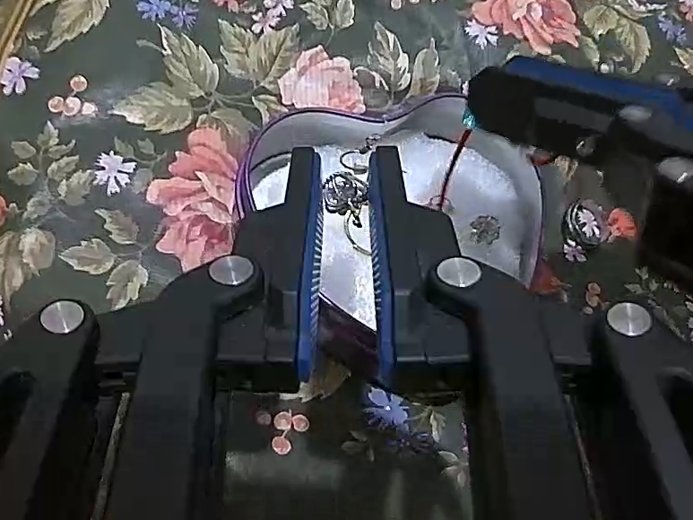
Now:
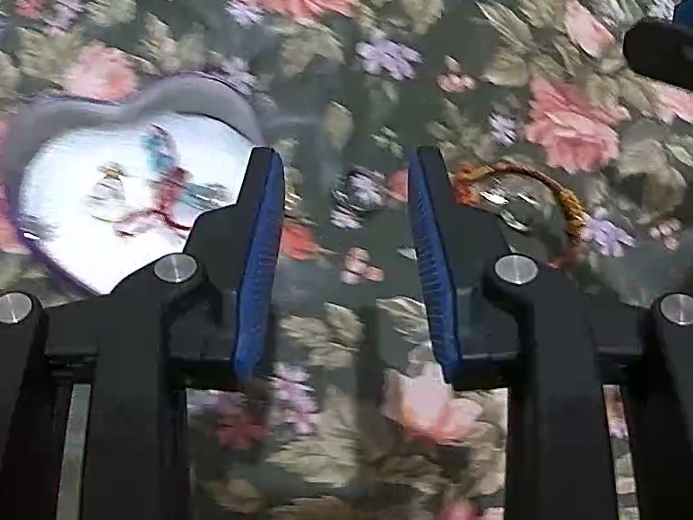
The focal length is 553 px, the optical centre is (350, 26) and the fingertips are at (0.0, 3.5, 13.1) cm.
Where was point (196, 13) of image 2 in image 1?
[430, 28]
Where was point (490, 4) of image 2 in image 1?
[684, 48]
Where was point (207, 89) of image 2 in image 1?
[457, 113]
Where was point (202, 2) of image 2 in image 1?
[434, 16]
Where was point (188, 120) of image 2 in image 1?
[438, 144]
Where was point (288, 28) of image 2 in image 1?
[528, 54]
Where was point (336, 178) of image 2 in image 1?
[566, 212]
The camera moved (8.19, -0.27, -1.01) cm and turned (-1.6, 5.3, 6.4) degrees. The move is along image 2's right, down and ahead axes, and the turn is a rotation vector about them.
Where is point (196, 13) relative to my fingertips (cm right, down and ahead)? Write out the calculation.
Same point in image 1: (430, 28)
Lens distortion: small
Corrected for the turn = (430, 28) rotated by (1.6, -5.3, -6.4) degrees = (377, 7)
Shift in x = 377 - 196 = 181 px
Pixels from centre = 377 - 350 = 27 px
Depth = (focal length * move right - pixels from centre * move ahead) / shift = (553 * 8.19 - 27 * (-1.01)) / 181 = (4529.07 - (-27.27)) / 181 = 4556.34 / 181 = 25.2 cm
Right of the camera ~ -7.2 cm
Down from the camera ~ -0.6 cm
From the fingertips = (right, down, depth) - fingertips = (-7.2, -0.6, 25.2) - (0.0, 3.5, 13.1) = (-7.2, -4.1, 12.1) cm
Is that point where the fingertips would close? no
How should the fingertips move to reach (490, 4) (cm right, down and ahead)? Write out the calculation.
Same point in image 1: (684, 48)
Lens distortion: too large to triangulate
Depth by eye ~ 28.8 cm
Right of the camera ~ 7.5 cm
Down from the camera ~ -1.2 cm
From the fingertips = (right, down, depth) - fingertips = (7.5, -1.2, 28.8) - (0.0, 3.5, 13.1) = (7.5, -4.7, 15.7) cm
Is that point where the fingertips would close? no
